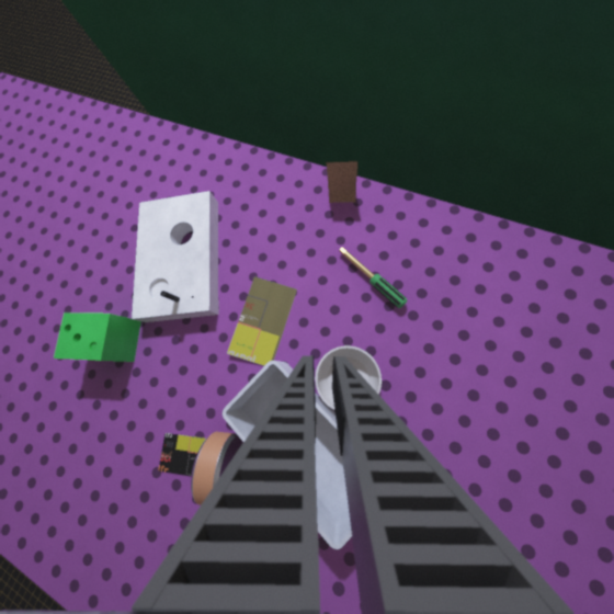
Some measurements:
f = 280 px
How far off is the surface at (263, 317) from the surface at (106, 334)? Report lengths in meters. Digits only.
0.23

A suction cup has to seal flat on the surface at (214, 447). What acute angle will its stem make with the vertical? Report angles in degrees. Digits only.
48

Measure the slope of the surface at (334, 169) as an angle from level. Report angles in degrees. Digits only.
76

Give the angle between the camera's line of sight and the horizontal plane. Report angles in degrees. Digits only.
75

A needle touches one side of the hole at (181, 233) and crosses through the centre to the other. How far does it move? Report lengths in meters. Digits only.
0.04

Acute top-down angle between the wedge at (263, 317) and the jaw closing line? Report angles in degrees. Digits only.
73

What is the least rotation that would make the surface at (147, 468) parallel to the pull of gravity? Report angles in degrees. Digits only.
90

